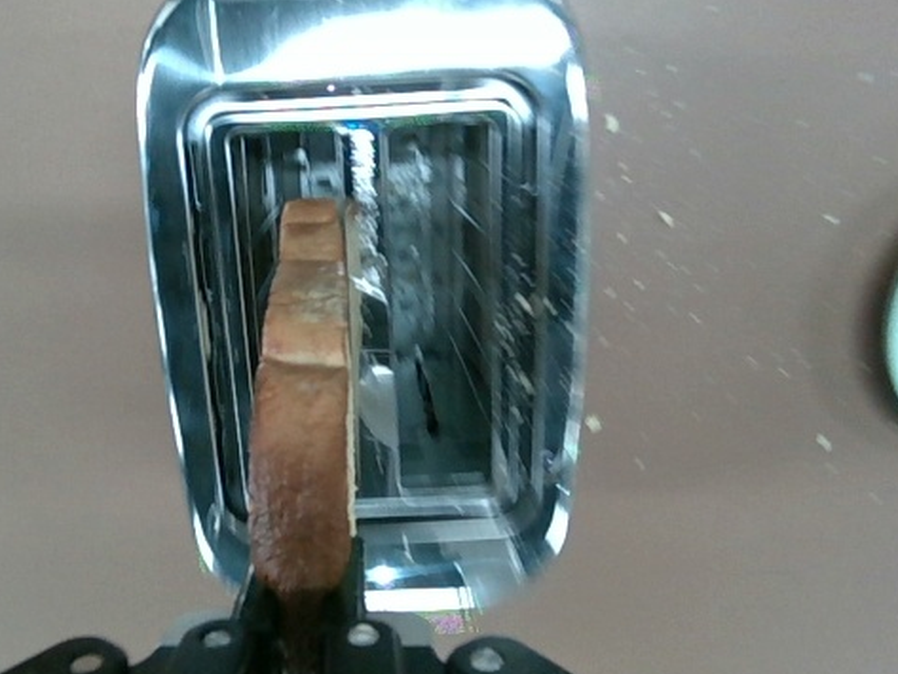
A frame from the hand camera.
Query: Suppose the slice at (x=306, y=409) and the toaster at (x=173, y=217) were aligned directly in front of the lens, one behind the other. Which would hide the other, the toaster at (x=173, y=217) or the slice at (x=306, y=409)?
Result: The slice
Query: Gust hitting the toaster at (x=173, y=217) on its centre-facing side: would it move right or left in the photo?
Result: Left
